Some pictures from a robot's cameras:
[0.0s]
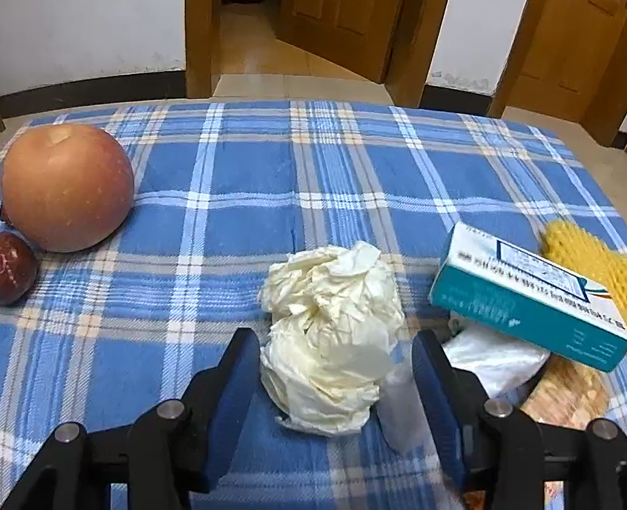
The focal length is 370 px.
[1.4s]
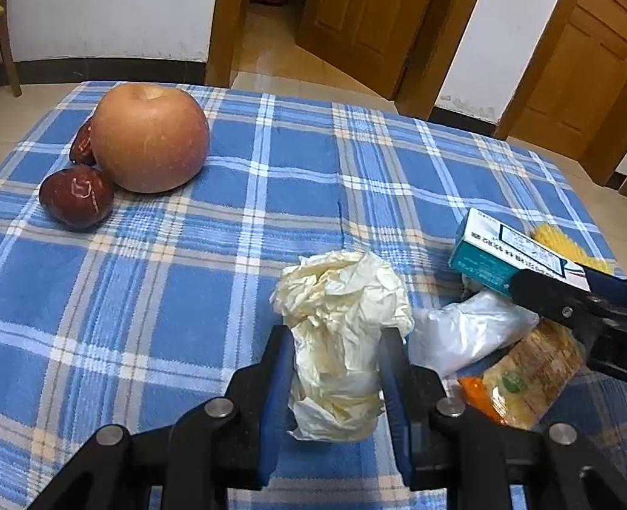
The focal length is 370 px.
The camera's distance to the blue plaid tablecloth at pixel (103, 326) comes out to 15.7 cm.
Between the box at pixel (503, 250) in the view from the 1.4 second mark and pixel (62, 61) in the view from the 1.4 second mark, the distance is 182.8 cm.
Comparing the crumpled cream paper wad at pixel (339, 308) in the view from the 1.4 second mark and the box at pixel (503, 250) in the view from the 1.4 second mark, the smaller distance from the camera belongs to the crumpled cream paper wad.
